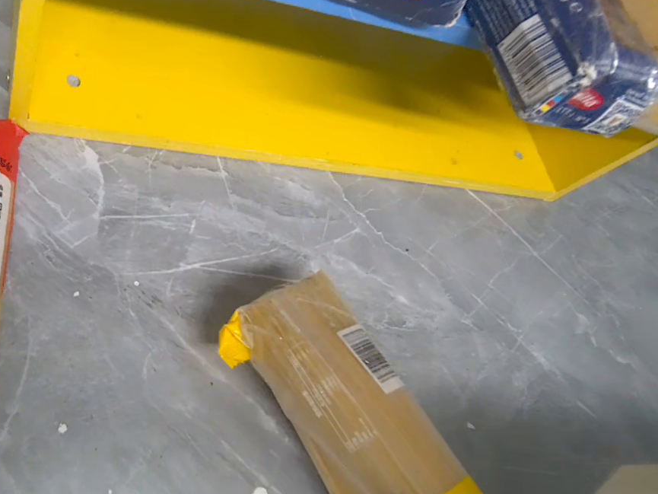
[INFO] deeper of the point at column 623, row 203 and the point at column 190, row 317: point at column 623, row 203
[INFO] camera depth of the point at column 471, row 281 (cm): 48.5
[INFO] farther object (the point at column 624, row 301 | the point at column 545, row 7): point at column 624, row 301
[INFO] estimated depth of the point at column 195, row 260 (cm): 33.6
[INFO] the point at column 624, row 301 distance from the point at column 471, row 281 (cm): 17.9
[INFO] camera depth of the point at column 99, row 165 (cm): 32.0
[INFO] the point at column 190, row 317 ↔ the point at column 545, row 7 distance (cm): 24.0
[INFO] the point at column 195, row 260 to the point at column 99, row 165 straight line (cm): 9.1
